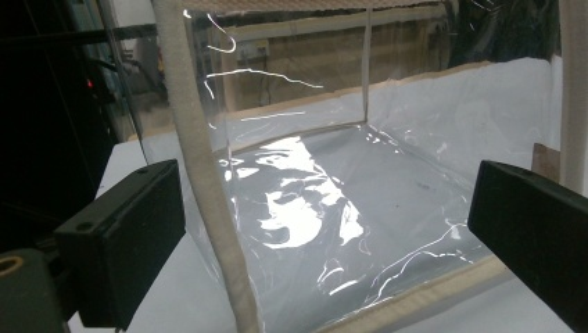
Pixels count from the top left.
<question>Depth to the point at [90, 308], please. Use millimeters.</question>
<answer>~61 millimeters</answer>
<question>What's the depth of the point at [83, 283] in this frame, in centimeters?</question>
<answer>~6.0 centimeters</answer>
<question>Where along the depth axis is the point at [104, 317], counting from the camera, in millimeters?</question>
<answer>~61 millimeters</answer>
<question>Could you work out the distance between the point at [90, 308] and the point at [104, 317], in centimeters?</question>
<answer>~0.3 centimeters</answer>
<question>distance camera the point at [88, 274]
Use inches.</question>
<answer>~2.3 inches</answer>
